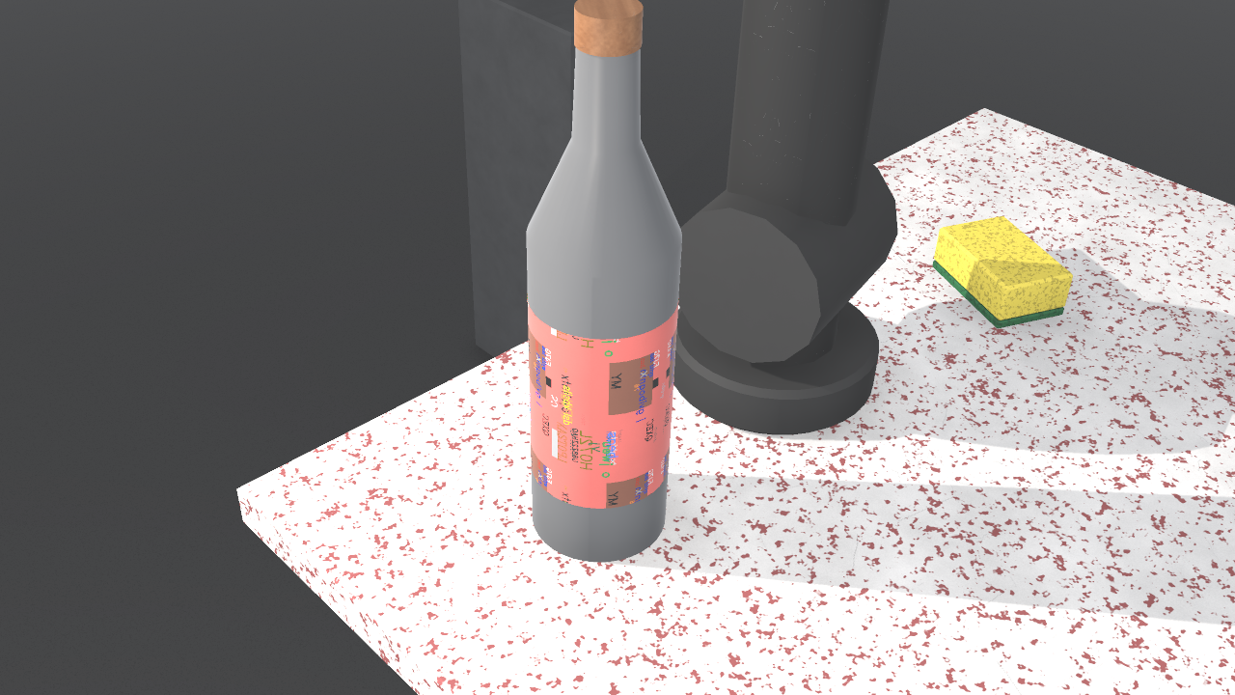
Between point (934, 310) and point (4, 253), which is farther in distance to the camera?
point (4, 253)

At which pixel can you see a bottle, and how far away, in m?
(602, 311), 0.615 m

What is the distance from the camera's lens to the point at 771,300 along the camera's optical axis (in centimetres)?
75.3

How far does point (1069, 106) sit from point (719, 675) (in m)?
2.98

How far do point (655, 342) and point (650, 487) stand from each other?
9.7cm

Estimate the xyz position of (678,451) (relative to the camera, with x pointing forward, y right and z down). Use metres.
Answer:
(0.790, 0.037, 0.063)

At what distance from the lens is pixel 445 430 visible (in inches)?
31.53

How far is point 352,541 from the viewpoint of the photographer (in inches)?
28.41

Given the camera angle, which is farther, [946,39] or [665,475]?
[946,39]

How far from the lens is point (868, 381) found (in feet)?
2.67

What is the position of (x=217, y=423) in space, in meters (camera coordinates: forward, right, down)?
(2.225, -0.683, 0.129)

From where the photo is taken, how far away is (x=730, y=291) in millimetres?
766

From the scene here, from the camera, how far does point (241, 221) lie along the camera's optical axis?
9.073 ft

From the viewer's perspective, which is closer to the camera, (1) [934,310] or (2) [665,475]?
(2) [665,475]

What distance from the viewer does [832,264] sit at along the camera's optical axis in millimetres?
741

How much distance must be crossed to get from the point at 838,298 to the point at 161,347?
6.245ft

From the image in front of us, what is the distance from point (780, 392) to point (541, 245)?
0.749ft

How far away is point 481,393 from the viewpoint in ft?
2.73
